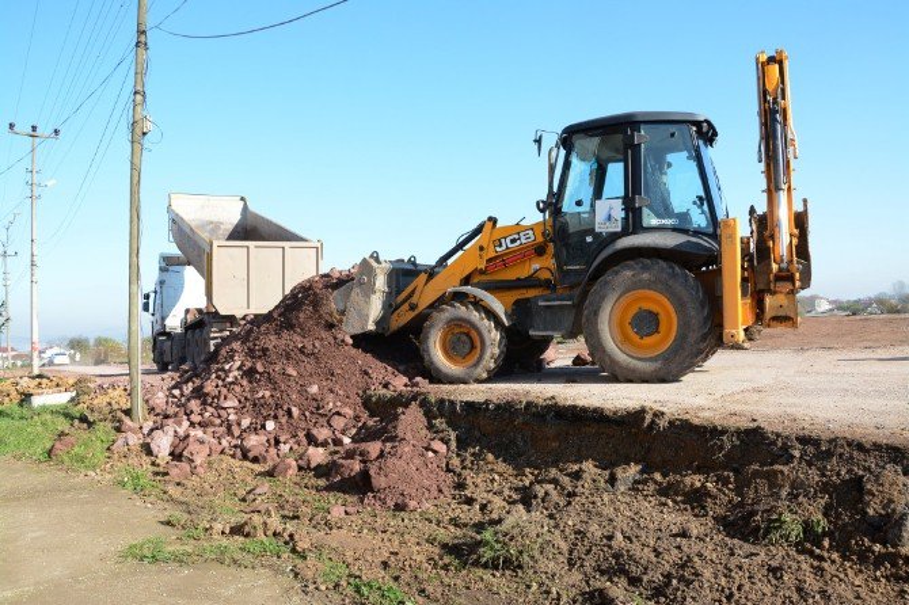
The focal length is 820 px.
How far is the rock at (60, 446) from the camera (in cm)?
1022.7
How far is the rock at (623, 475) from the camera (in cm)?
680.1
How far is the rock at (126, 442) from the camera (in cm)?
1006.2
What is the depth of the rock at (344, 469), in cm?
811.7
